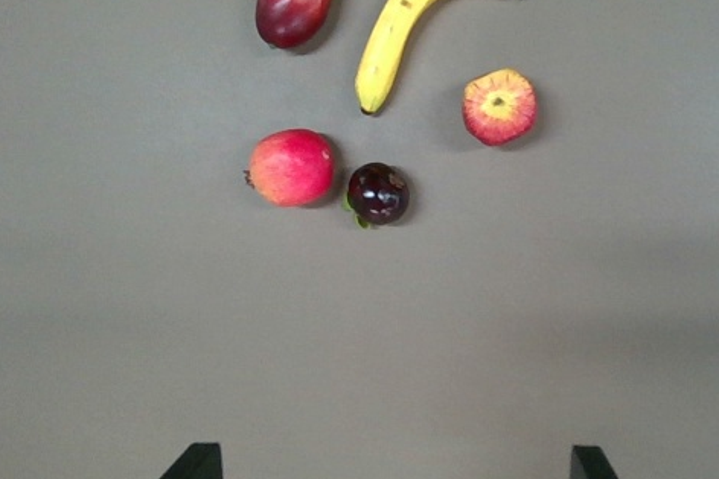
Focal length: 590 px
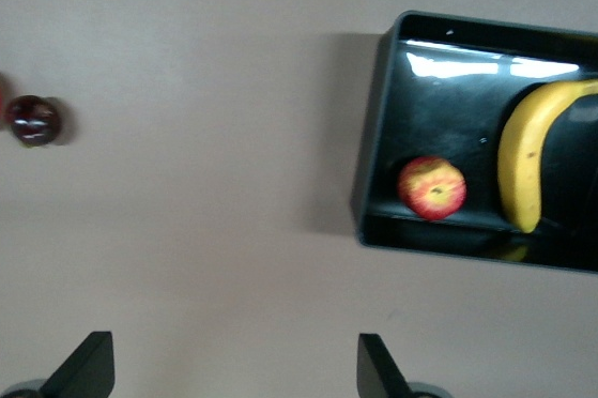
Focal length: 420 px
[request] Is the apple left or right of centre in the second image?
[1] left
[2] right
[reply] [2]
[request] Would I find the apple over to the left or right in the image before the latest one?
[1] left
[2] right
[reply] [2]
